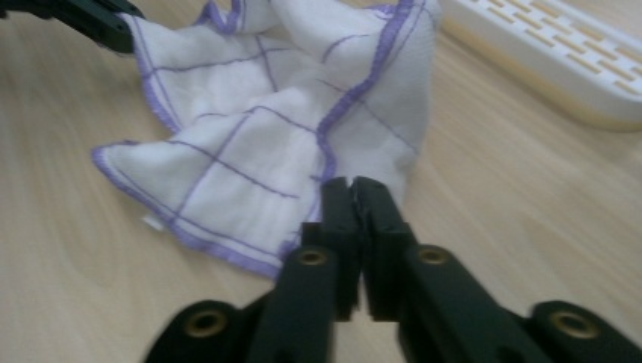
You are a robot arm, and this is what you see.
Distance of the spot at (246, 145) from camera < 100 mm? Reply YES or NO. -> NO.
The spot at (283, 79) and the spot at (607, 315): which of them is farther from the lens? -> spot at (283, 79)
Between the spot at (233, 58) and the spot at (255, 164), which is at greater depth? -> spot at (233, 58)
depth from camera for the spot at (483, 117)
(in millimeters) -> 206
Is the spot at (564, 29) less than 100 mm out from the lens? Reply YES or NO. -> NO.
